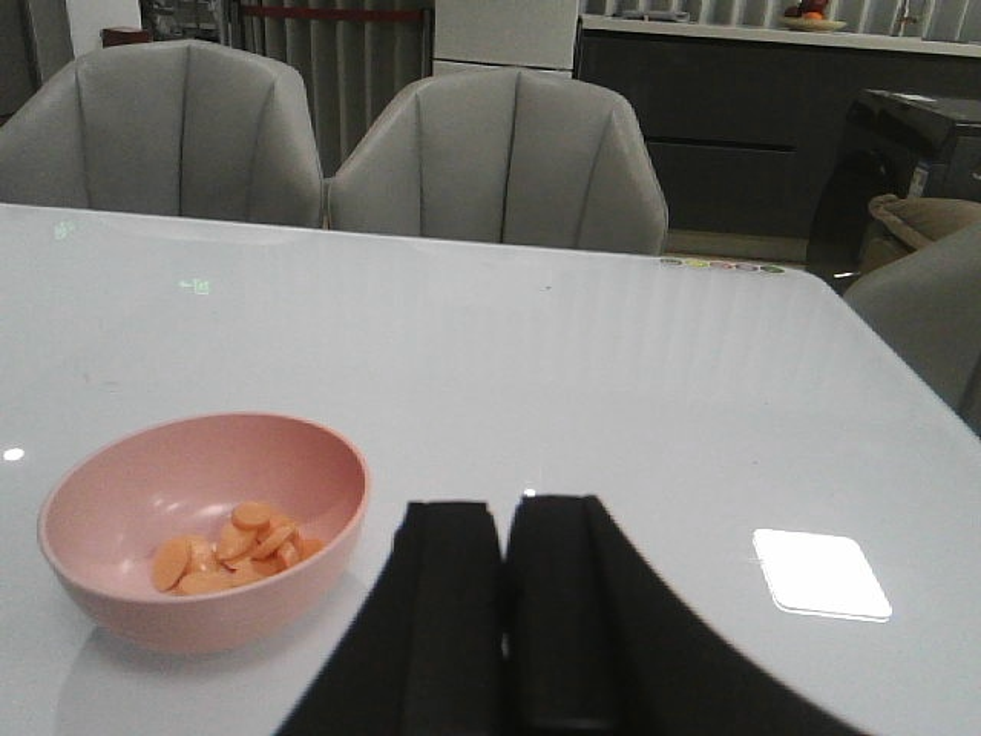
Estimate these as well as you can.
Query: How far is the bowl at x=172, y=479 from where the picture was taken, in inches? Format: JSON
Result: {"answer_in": 15.0}
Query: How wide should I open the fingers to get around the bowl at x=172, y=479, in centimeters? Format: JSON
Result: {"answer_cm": 13.3}
